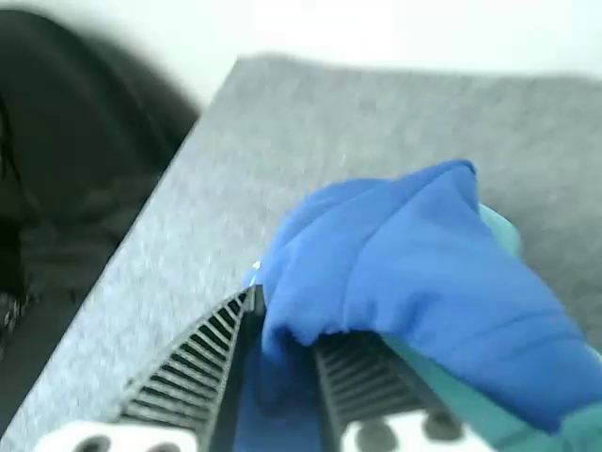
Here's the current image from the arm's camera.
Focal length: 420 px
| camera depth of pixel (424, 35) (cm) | 42.1 |
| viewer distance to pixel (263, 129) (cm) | 48.5 |
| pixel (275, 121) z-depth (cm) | 48.6 |
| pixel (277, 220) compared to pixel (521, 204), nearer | pixel (521, 204) |
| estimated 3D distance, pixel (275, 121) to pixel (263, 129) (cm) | 1.6 |
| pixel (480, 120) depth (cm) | 40.4 |
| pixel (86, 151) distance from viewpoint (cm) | 65.7 |
